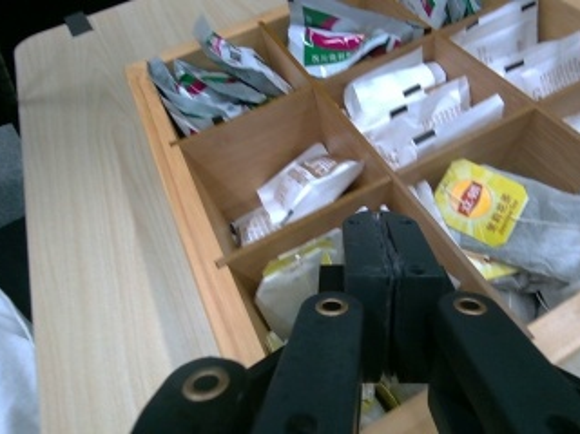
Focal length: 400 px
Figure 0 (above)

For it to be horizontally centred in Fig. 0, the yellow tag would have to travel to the left.
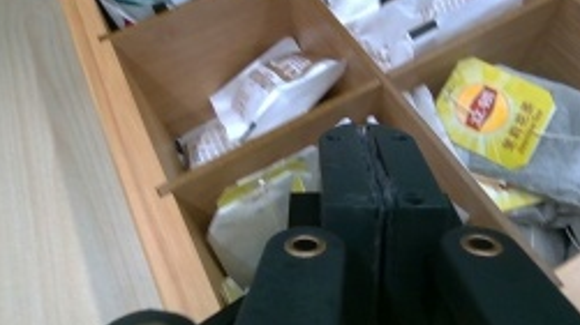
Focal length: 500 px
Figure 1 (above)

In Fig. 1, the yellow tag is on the right.
